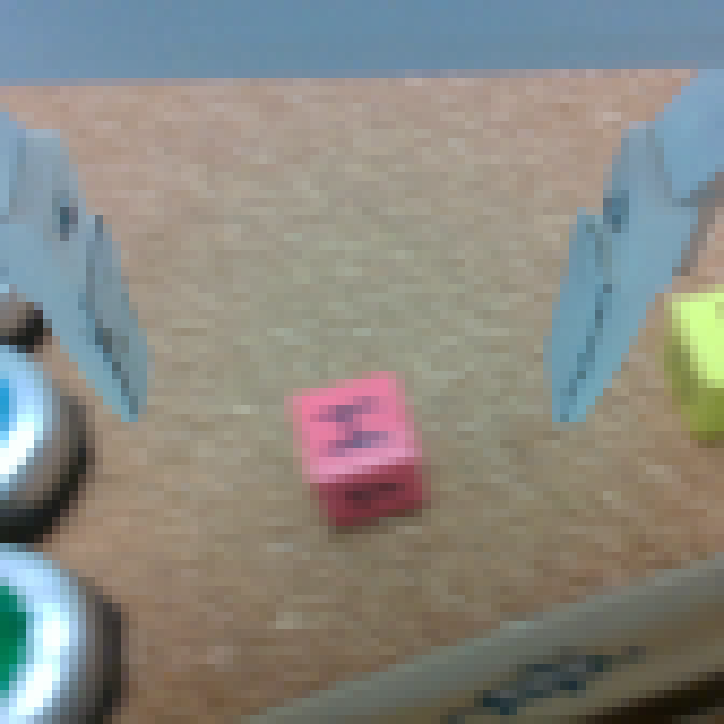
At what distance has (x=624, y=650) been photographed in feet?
0.92

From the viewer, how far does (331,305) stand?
367 mm

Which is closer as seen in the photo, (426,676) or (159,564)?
(426,676)

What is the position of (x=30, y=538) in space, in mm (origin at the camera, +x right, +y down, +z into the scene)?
(-123, 64, 330)

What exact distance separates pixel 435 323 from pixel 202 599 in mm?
135

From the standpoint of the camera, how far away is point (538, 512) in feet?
1.02

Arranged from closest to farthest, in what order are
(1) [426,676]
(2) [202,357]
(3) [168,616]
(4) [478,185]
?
(1) [426,676] < (3) [168,616] < (2) [202,357] < (4) [478,185]

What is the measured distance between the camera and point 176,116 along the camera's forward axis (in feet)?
1.43

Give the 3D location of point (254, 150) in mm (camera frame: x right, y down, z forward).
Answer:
(-54, -98, 418)

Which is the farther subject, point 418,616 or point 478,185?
point 478,185

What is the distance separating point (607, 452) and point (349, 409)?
0.09 m

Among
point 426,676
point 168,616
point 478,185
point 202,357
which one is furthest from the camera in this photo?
point 478,185

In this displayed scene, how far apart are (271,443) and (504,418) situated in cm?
8.7

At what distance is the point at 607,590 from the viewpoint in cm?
29.3

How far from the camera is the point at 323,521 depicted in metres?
0.32

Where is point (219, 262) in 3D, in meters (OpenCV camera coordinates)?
(-0.064, -0.043, 0.387)

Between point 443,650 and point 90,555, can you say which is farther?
point 90,555

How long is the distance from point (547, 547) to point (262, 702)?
0.344ft

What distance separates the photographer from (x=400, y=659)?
11.44 inches

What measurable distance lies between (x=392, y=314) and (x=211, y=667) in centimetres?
14.8

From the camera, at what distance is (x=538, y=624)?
28.9cm

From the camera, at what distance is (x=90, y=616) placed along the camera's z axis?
28.6 cm

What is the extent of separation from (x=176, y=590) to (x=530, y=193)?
0.21 meters
